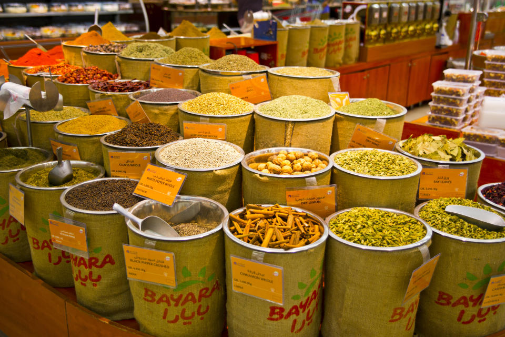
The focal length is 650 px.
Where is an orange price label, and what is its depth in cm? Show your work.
Pixel: (150, 265)
Edges: (124, 255), (175, 276)
Apparent span = sqrt((175 - 124)^2 + (276 - 255)^2) = 55 px
Actual span: about 18.0 cm
Distance = focal length * actual span / apparent span = 650 * 18.0 / 55 = 212.7 cm
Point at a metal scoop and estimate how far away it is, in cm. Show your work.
Pixel: (149, 223)
Edges: (112, 207), (179, 236)
Apparent span = sqrt((179 - 112)^2 + (236 - 207)^2) = 73 px
Actual span: about 24.8 cm
Distance = focal length * actual span / apparent span = 650 * 24.8 / 73 = 220.8 cm
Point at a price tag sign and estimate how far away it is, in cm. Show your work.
Pixel: (160, 184)
Edges: (137, 185), (183, 182)
Apparent span = sqrt((183 - 137)^2 + (185 - 182)^2) = 46 px
Actual span: about 16.9 cm
Distance = focal length * actual span / apparent span = 650 * 16.9 / 46 = 238.8 cm
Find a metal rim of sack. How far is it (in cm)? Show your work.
Pixel: (383, 249)
Edges: (329, 228), (432, 234)
Apparent span = sqrt((432 - 329)^2 + (234 - 228)^2) = 103 px
Actual span: about 33.1 cm
Distance = focal length * actual span / apparent span = 650 * 33.1 / 103 = 208.9 cm
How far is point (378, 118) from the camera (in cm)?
275.0
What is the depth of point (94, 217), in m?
2.260
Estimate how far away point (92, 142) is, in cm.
274.9
